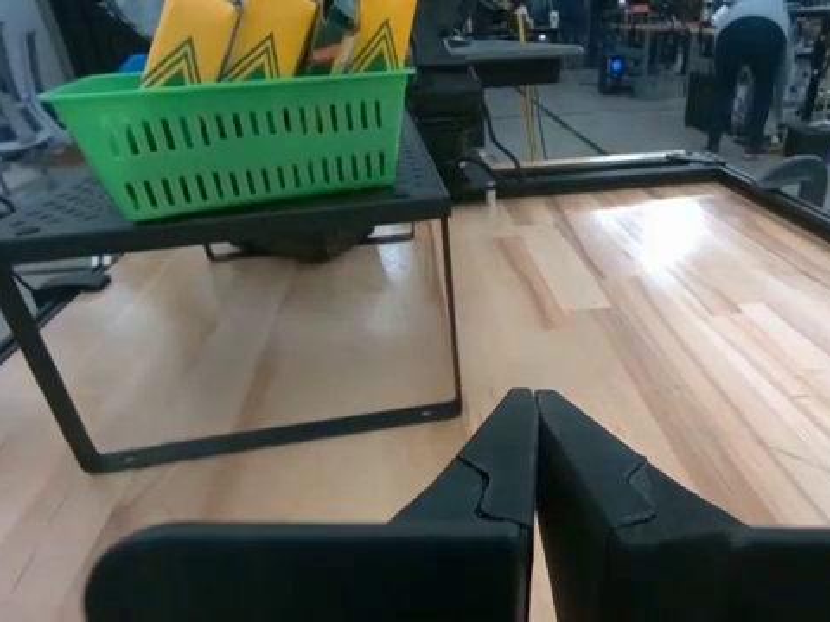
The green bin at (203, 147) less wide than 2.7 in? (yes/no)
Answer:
yes
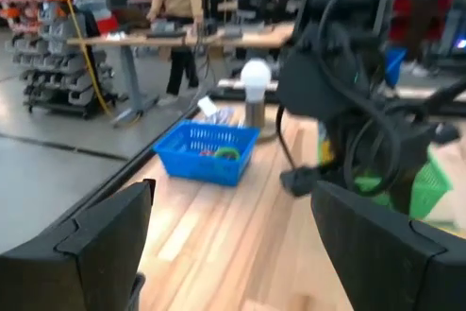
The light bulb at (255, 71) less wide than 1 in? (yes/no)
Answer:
no
